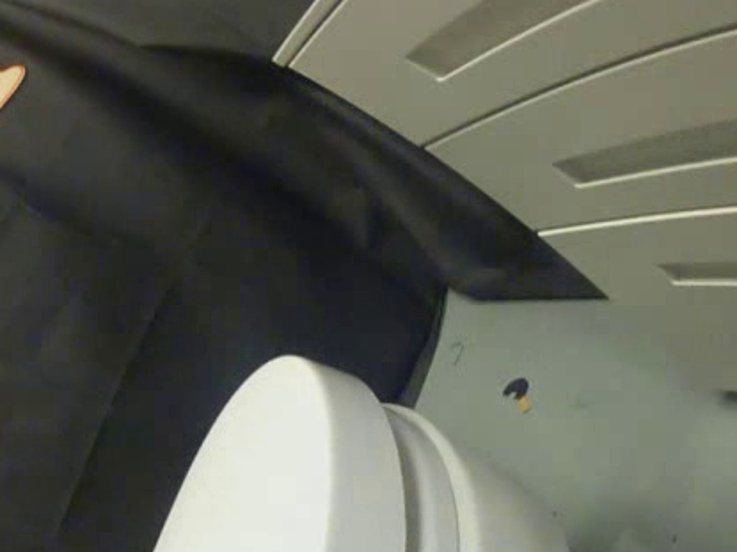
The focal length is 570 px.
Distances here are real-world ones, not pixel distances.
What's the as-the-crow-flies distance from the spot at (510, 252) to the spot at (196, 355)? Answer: ~69.2 centimetres
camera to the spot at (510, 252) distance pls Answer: ~111.5 centimetres
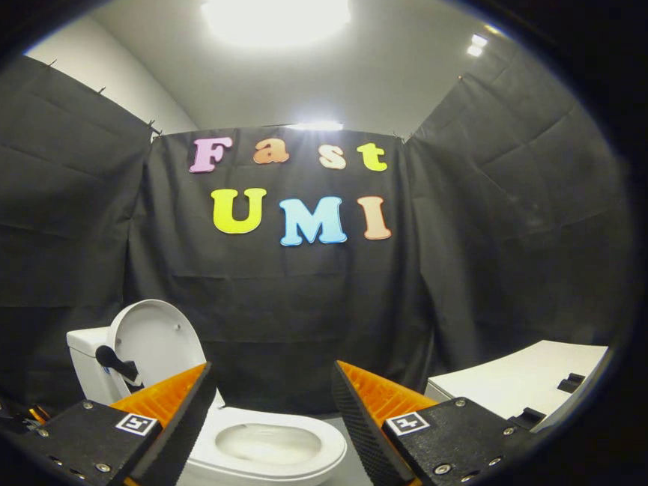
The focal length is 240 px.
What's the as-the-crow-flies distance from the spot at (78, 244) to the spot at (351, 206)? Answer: ~160.5 centimetres
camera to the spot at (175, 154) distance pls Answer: ~141.7 centimetres
